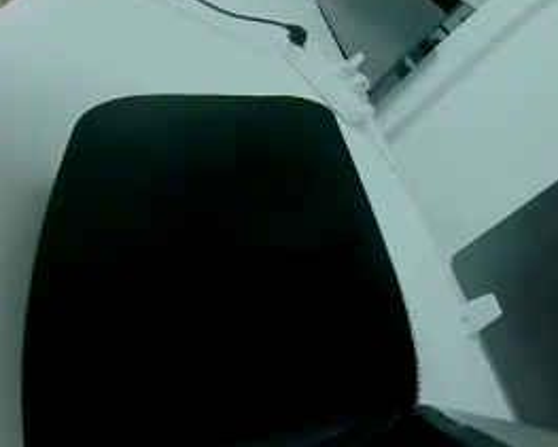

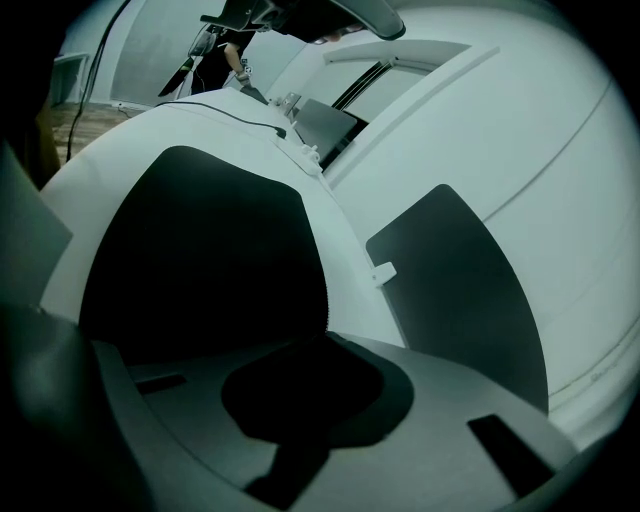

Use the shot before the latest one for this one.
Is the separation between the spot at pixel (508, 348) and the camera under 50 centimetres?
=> Yep
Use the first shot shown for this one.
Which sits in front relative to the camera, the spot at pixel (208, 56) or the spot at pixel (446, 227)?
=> The spot at pixel (208, 56)
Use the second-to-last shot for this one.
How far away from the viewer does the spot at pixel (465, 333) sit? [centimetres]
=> 34.9 centimetres
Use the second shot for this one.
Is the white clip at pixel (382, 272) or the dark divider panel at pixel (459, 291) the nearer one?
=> The dark divider panel
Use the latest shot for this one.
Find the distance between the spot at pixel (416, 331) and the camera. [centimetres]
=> 25.5 centimetres
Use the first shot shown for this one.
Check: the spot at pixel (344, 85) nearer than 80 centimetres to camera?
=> Yep
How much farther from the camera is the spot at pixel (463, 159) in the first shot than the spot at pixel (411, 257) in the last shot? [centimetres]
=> 24.7 centimetres
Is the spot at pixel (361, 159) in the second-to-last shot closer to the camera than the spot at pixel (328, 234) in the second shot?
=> Nope
